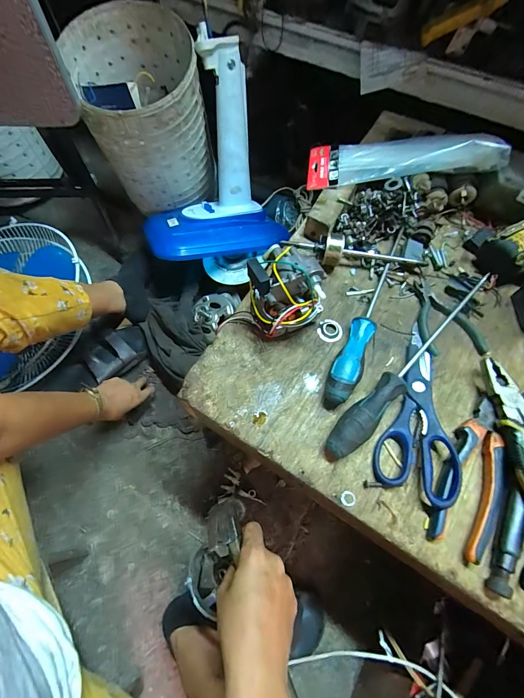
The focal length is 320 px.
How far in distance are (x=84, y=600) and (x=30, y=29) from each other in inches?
35.39

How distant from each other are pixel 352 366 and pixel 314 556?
1.376 ft

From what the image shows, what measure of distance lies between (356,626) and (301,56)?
3.312ft

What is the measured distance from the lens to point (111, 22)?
586mm

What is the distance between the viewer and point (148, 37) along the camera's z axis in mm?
616

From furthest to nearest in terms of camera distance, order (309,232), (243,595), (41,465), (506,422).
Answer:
(41,465)
(309,232)
(506,422)
(243,595)

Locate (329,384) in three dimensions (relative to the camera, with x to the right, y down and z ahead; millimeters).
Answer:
(74, 40, 357)

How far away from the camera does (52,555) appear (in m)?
0.562

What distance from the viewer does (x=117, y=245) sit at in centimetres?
81.8

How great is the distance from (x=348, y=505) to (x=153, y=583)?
443 mm

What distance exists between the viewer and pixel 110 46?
2.026ft

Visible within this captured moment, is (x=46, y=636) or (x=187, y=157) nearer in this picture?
(x=46, y=636)

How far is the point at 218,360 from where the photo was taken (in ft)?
1.290

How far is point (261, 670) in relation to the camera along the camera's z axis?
0.828 feet

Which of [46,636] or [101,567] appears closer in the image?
[46,636]

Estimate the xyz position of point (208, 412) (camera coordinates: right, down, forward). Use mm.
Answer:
(-63, 74, 366)

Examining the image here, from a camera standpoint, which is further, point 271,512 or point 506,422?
point 271,512

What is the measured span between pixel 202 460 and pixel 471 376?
494 mm

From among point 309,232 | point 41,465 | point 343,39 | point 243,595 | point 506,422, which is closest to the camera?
point 243,595

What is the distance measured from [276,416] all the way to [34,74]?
0.638 meters

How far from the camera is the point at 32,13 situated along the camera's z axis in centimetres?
41.0

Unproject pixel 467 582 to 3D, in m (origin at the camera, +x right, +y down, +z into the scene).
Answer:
(0.189, 0.217, 0.308)

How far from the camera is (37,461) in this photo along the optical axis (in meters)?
0.633
